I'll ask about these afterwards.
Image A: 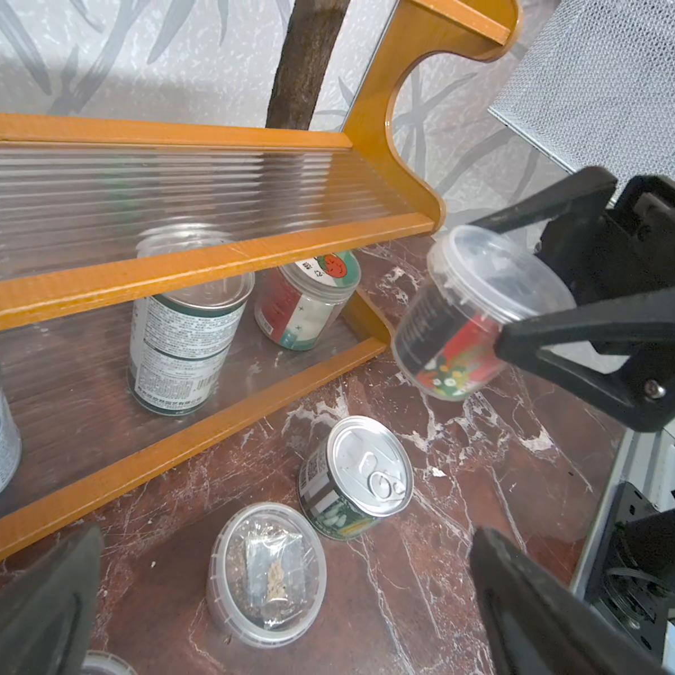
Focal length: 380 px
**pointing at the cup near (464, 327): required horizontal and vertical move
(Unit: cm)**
Right by 8.2 centimetres and up by 1.4 centimetres

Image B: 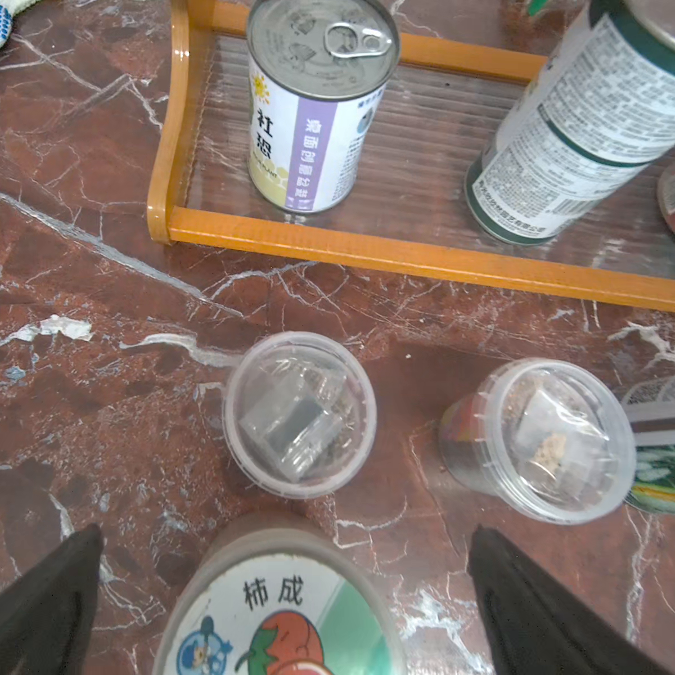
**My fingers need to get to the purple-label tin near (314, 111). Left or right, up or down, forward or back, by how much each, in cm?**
Right by 1.5 centimetres, up by 9.5 centimetres and forward by 14.1 centimetres

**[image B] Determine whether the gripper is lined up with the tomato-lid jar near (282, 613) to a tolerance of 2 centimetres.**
No

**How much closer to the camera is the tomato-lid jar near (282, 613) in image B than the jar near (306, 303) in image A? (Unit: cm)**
22.5 centimetres

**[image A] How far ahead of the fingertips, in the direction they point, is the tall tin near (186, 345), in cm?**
15.4 centimetres

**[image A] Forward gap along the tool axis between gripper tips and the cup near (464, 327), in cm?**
9.2 centimetres

